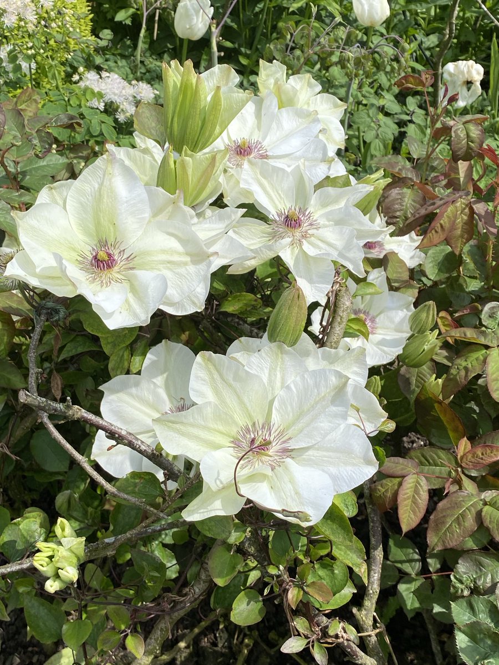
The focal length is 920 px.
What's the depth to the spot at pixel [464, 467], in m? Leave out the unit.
0.693
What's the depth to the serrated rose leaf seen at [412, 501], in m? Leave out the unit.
0.676
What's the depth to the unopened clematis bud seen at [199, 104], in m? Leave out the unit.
0.616
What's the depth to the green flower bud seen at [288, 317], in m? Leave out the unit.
0.589
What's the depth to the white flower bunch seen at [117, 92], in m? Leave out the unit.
1.189
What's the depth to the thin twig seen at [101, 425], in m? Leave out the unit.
0.565
